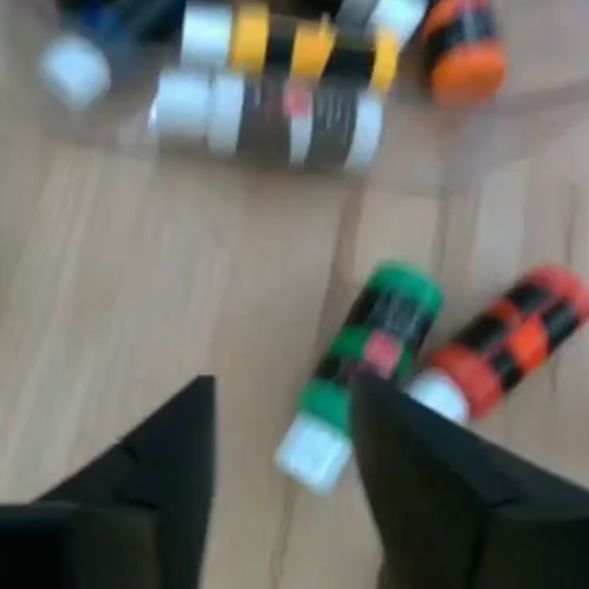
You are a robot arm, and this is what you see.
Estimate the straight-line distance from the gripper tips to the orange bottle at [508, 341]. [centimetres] About 15.6cm
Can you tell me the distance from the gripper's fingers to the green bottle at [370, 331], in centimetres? About 12.0cm
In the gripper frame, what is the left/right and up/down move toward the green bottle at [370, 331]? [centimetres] Right 4.8cm, then down 3.2cm
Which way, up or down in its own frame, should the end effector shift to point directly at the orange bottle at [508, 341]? Down
